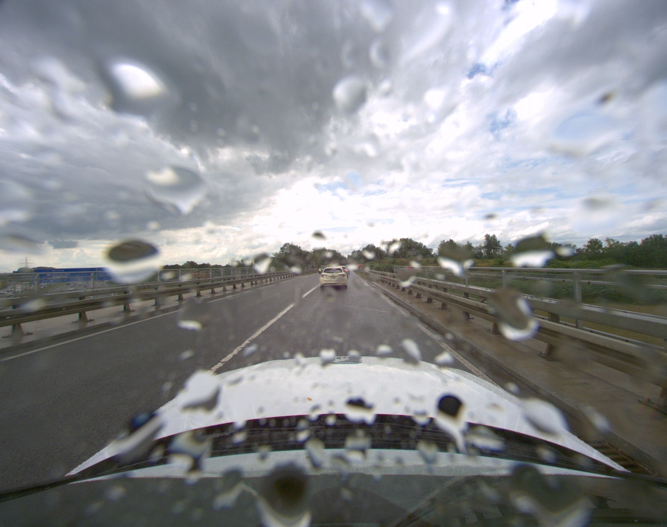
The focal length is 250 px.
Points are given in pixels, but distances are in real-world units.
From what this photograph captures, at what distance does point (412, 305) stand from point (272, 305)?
16.7 ft

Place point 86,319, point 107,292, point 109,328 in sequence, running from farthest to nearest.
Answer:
point 107,292, point 86,319, point 109,328

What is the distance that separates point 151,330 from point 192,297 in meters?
6.70

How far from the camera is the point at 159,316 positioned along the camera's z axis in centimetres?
755

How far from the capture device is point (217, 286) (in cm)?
1340

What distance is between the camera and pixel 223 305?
31.8 ft

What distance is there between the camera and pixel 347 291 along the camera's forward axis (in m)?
14.5

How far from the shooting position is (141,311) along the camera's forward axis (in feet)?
27.0

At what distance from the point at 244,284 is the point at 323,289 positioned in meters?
7.78

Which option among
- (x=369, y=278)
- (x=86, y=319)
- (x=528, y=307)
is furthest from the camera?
(x=369, y=278)

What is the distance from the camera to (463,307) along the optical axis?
580cm

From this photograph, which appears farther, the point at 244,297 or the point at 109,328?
the point at 244,297

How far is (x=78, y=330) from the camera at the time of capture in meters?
5.89

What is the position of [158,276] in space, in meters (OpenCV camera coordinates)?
(-9.94, 0.79, 13.79)

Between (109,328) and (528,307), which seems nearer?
(528,307)

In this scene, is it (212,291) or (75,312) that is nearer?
(75,312)

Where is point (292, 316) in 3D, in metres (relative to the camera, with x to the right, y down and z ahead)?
(-1.34, 1.58, 7.35)

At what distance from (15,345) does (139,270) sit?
8636 mm

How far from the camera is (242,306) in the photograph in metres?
9.60

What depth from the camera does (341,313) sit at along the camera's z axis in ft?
25.2

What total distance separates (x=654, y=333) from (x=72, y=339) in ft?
222

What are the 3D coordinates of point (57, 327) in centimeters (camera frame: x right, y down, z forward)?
(-678, 157, 603)

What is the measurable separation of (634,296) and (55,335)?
100485 millimetres
